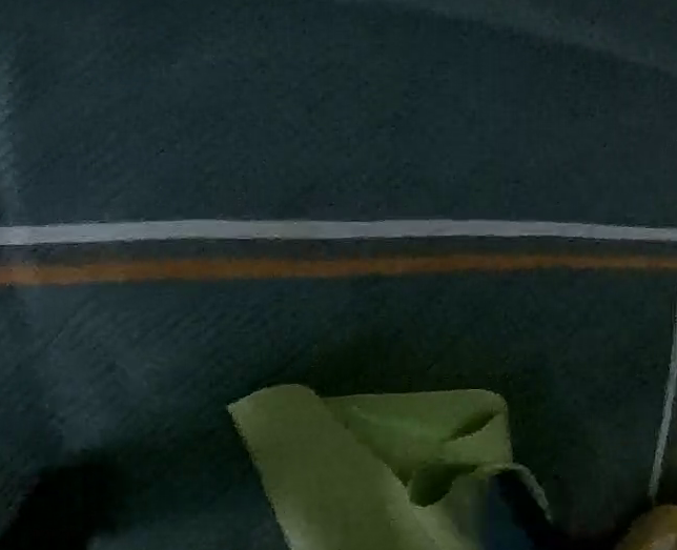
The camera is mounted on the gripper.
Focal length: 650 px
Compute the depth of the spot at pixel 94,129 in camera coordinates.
10.0 cm

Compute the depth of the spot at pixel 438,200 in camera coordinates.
12.4 cm

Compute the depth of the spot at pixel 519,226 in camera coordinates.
13.1 cm

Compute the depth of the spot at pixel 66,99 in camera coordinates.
9.8 cm

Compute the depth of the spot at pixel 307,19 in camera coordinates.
11.1 cm

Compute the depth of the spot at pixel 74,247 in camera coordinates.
10.1 cm

